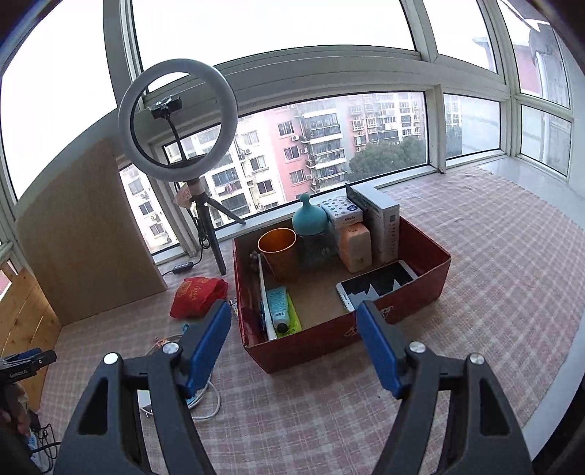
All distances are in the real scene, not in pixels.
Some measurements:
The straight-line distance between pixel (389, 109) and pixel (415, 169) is 24.5 centimetres.
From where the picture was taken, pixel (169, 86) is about 39.2 centimetres away.
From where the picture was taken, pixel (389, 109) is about 57.5 centimetres away.
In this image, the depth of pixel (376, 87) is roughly 50.6 centimetres.
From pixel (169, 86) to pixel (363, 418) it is 74.1 centimetres.
